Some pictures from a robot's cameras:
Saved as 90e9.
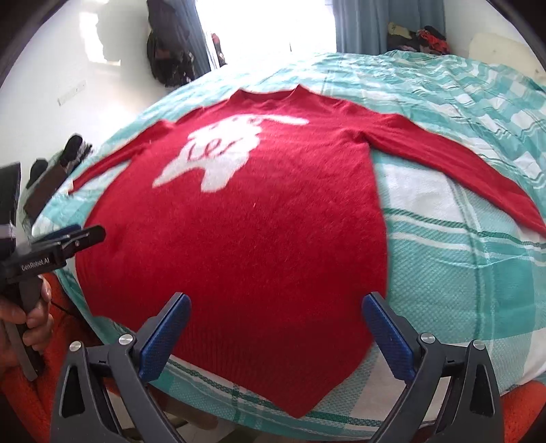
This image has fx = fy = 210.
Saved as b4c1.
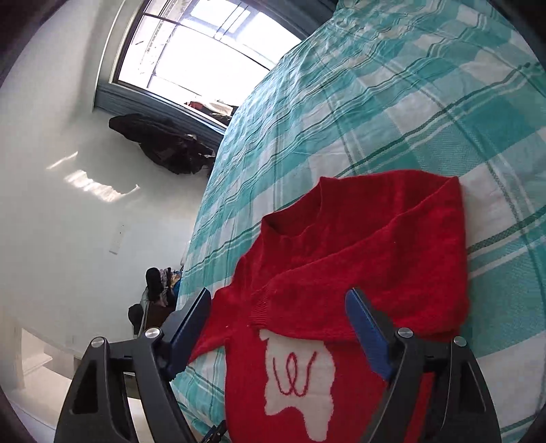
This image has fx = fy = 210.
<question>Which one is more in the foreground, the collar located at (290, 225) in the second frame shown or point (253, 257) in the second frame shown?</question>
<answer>the collar located at (290, 225) in the second frame shown</answer>
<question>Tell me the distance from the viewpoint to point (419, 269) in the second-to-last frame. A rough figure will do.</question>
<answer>0.11 metres</answer>
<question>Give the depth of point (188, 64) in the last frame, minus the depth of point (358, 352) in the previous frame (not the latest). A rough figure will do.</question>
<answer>2.15 metres</answer>
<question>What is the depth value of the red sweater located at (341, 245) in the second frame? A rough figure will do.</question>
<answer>0.25 metres</answer>
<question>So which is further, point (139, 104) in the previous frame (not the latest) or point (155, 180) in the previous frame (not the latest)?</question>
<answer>point (139, 104) in the previous frame (not the latest)</answer>
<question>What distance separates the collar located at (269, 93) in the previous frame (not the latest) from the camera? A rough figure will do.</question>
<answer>0.37 metres</answer>
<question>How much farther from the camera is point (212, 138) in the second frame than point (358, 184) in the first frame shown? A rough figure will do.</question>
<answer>2.24 metres</answer>
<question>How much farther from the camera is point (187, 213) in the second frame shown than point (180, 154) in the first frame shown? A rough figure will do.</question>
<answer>2.04 metres</answer>
